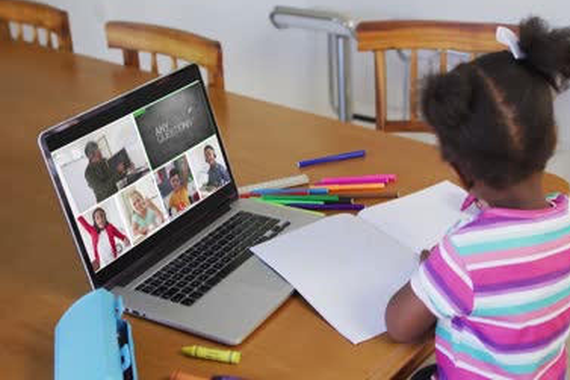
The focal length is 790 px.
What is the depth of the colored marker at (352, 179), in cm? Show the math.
Edge pixels: (319, 180), (396, 178)
True size parallel to the image plane ≈ 13.8 cm
Apparent size = sqrt((396 - 319)^2 + (180 - 178)^2) = 77 px
Depth = focal length * true size / apparent size = 790 * 13.8 / 77 = 141.6 cm
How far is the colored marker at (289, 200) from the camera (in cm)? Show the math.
Edge pixels: (262, 200), (323, 200)
True size parallel to the image plane ≈ 10.5 cm
Apparent size = 323 - 262 = 61 px
Depth = focal length * true size / apparent size = 790 * 10.5 / 61 = 136.0 cm
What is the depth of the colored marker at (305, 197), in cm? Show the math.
Edge pixels: (260, 197), (340, 198)
True size parallel to the image plane ≈ 13.8 cm
Apparent size = sqrt((340 - 260)^2 + (198 - 197)^2) = 80 px
Depth = focal length * true size / apparent size = 790 * 13.8 / 80 = 136.3 cm
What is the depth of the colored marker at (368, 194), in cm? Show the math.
Edge pixels: (332, 194), (398, 194)
True size parallel to the image plane ≈ 11.6 cm
Apparent size = 398 - 332 = 66 px
Depth = focal length * true size / apparent size = 790 * 11.6 / 66 = 138.8 cm
